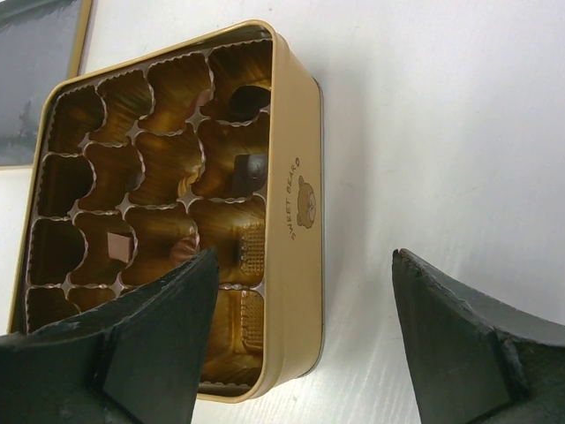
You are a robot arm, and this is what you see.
To be level with the gold tin seen at <296, 177>, the gripper must still advance 0.06 m.
